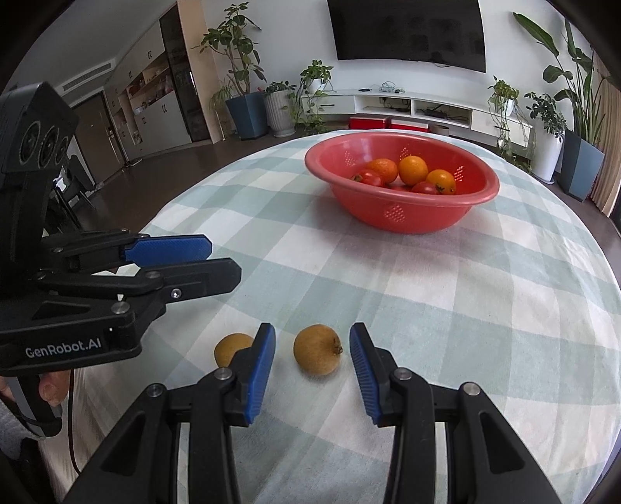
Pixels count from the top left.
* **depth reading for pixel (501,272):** 15.6 cm
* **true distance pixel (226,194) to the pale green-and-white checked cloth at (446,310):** 29.5 cm
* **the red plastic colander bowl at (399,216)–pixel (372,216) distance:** 2.5 cm
